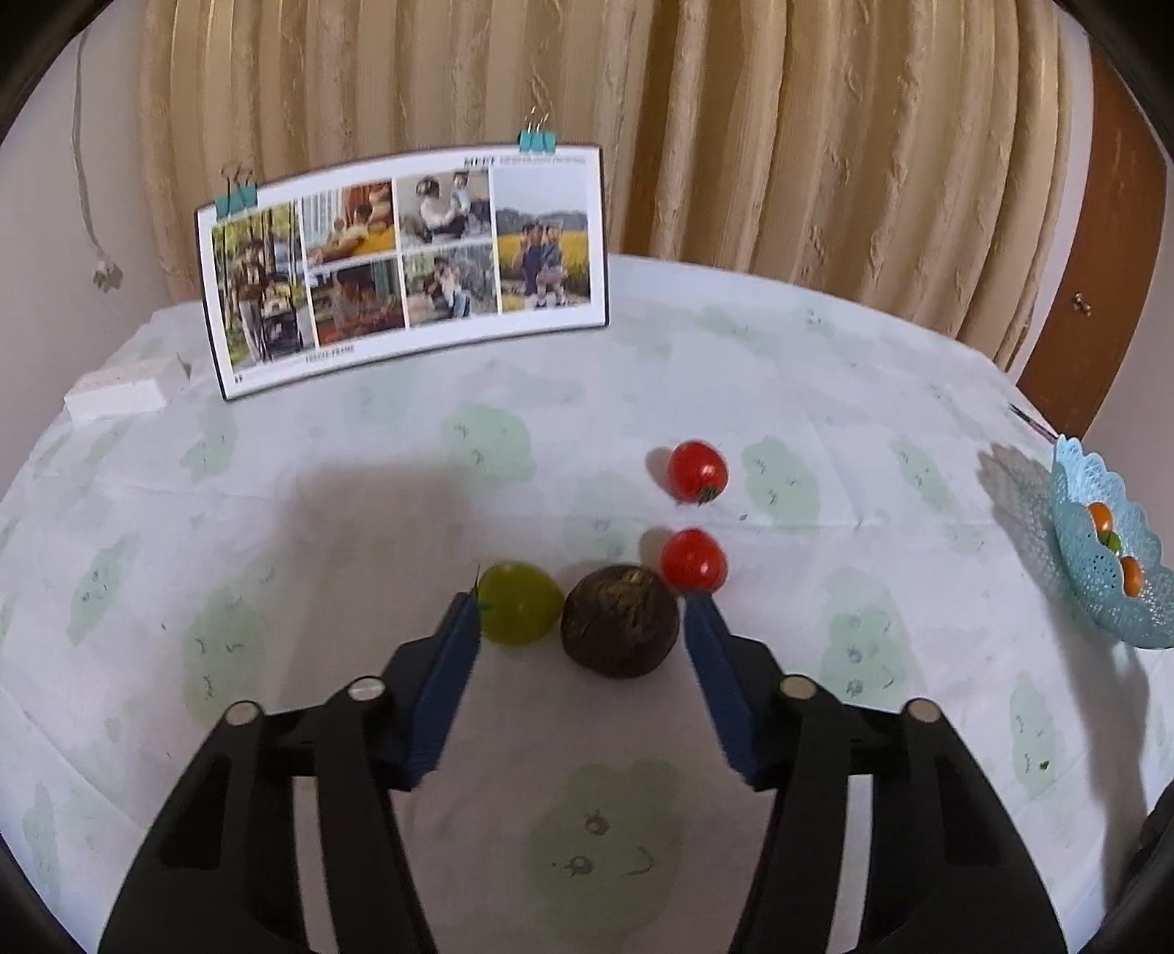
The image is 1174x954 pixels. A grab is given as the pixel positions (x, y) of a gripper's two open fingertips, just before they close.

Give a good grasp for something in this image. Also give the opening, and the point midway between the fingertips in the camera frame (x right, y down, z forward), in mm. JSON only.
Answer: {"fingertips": [[643, 469], [742, 503]], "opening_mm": 50, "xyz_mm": [52, 1, 206]}

